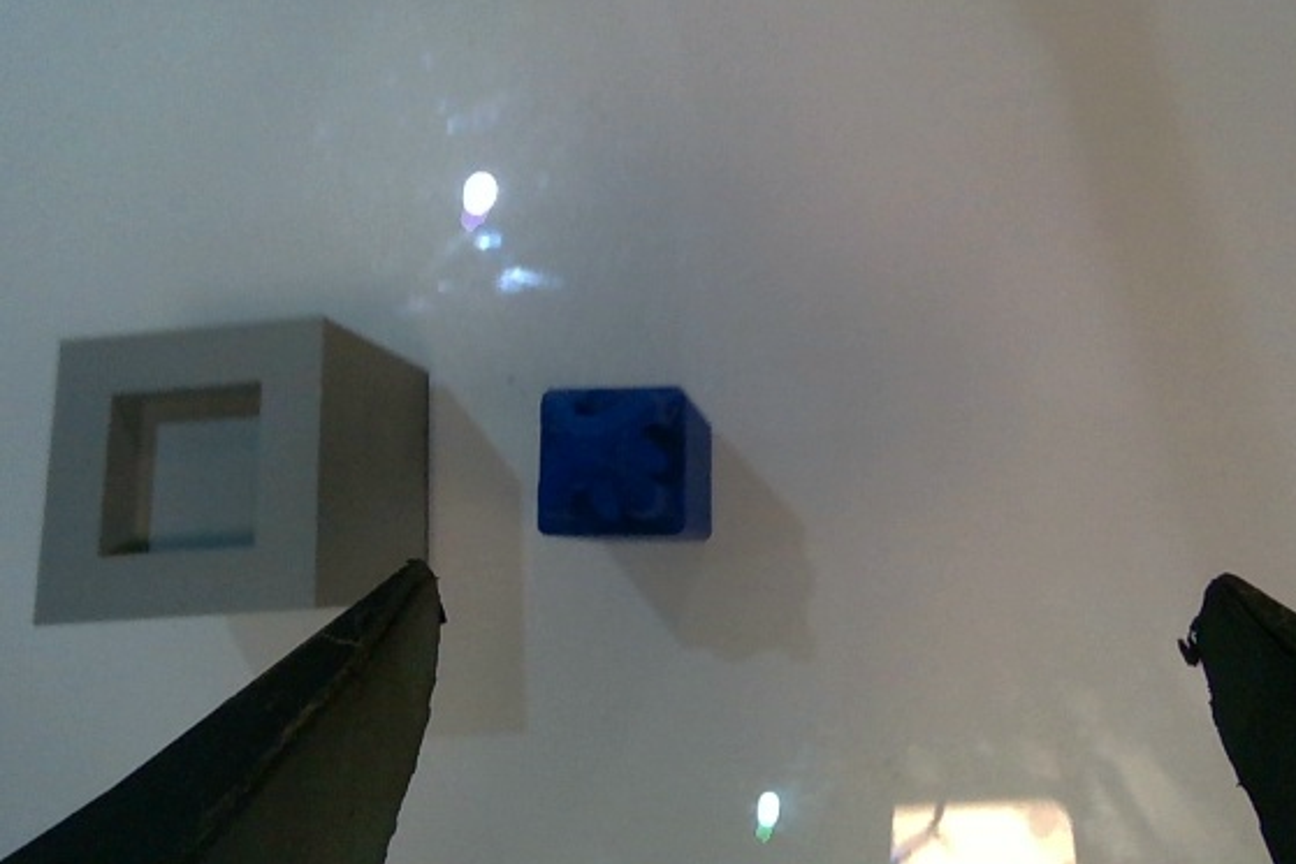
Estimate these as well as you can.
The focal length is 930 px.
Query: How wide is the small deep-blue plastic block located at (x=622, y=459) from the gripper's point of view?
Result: 44 millimetres
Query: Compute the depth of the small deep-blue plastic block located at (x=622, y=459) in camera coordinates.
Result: 278 millimetres
